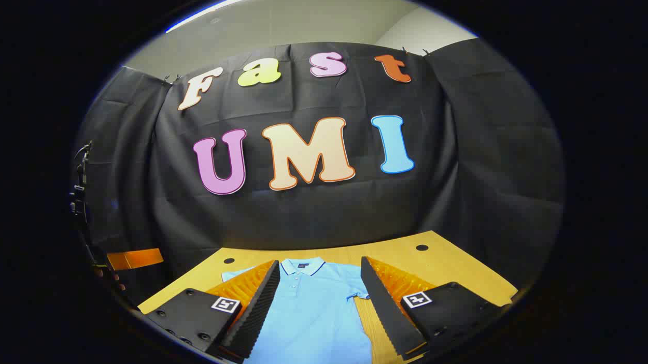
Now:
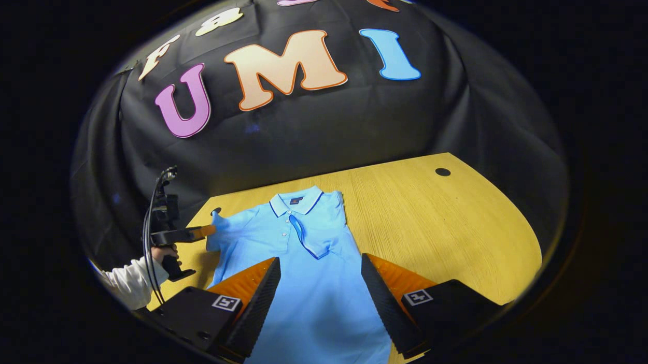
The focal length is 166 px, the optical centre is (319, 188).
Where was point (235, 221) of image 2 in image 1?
hidden
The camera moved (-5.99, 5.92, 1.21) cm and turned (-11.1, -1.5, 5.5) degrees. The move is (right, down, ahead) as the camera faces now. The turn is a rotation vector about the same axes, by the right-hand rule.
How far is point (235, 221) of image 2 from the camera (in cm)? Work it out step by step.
In image 1: hidden, so can't triangulate
Depth by eye: about 44.9 cm
